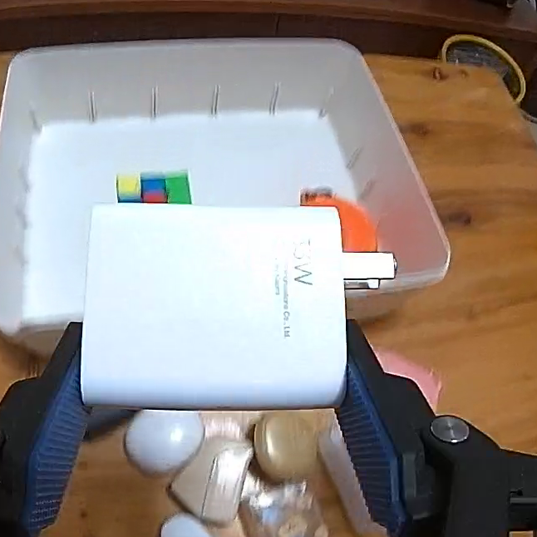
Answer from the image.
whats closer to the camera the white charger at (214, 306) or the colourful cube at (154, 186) The white charger.
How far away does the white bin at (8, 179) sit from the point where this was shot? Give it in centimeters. Approximately 35.8cm.
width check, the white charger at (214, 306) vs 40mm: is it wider yes
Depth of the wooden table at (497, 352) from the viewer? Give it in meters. Estimated at 0.372m.
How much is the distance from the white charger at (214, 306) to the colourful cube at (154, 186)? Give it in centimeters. 27.6cm
